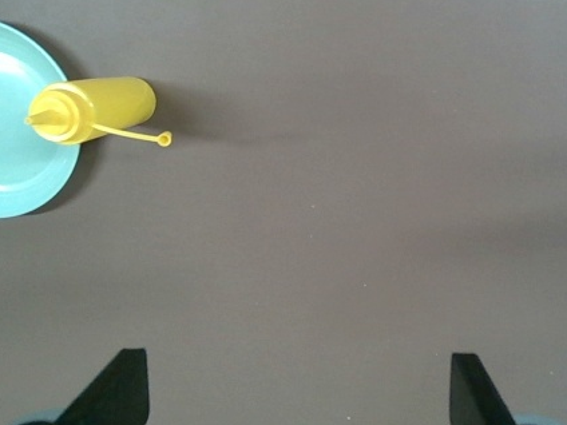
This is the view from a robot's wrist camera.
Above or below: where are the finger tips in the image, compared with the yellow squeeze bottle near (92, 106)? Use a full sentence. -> The finger tips appear below the yellow squeeze bottle near (92, 106) in the image.
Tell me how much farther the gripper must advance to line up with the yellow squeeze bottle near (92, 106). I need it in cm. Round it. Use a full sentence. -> In the pointing direction, the distance still to close between the jaws and the yellow squeeze bottle near (92, 106) is 24 centimeters.
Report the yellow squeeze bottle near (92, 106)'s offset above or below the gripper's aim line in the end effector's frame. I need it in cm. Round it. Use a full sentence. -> Looking through the wrist camera, the vertical separation between the gripper's forward line and the yellow squeeze bottle near (92, 106) is 9 centimeters up.
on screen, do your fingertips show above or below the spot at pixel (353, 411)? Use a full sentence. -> The fingertips appear above the spot at pixel (353, 411) in the camera image.
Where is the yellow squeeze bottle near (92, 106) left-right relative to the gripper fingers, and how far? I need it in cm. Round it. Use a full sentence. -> Relative to the jaws, the side-to-side position of the yellow squeeze bottle near (92, 106) is 17 centimeters left.
